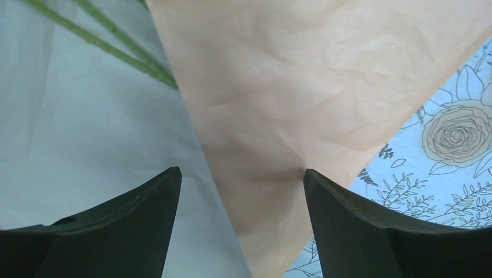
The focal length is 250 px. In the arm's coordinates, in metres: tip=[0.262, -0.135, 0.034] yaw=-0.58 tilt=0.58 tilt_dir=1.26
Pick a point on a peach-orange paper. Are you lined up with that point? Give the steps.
Peach-orange paper: pixel (306, 75)
Going straight down, the gripper lands at: (250, 156)
Gap right in the picture ≈ 0.034 m
Gap up in the picture ≈ 0.056 m
Picture right, in the arm's axes = (cos(yaw), sin(yaw)) = (cos(-0.58), sin(-0.58)) = (0.836, -0.548)
Picture up, in the arm's axes = (-sin(yaw), cos(yaw)) = (0.548, 0.836)
Move = gap right × picture right + gap up × picture up = 0.034 × (0.836, -0.548) + 0.056 × (0.548, 0.836) = (0.059, 0.028) m
Goal = tip + move = (0.262, -0.135) + (0.059, 0.028) = (0.321, -0.107) m
Length of the move = √(0.059² + 0.028²) = 0.065 m
Lined up (within 0.02 m)? 0.065 ≥ 0.02, so no
